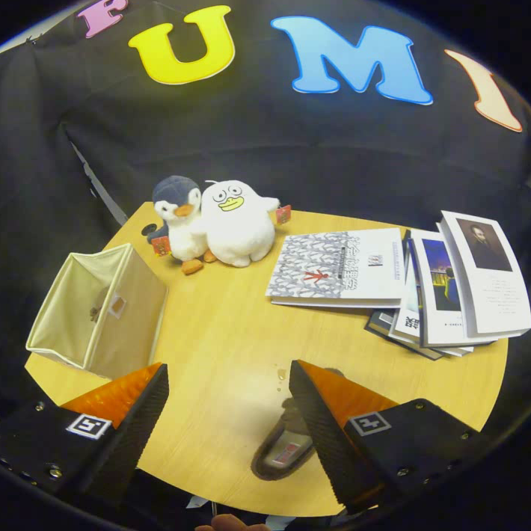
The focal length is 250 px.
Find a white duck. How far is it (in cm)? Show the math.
Location: (236, 223)
Edges: (200, 218), (275, 229)
Size in the image = √((275 - 200)² + (229 - 218)²) = 76 px
Actual size ≈ 15.6 cm
Depth = focal length · actual size / size in the image = 250 · 15.6 / 76 = 51.3 cm
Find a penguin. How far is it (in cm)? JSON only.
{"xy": [180, 221], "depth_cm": 48.5}
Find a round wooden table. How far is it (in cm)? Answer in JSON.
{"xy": [230, 329], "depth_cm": 45.9}
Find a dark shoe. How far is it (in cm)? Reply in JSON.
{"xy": [284, 449], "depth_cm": 26.6}
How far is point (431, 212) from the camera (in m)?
0.494
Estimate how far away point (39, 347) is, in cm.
35.5
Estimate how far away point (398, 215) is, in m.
0.566
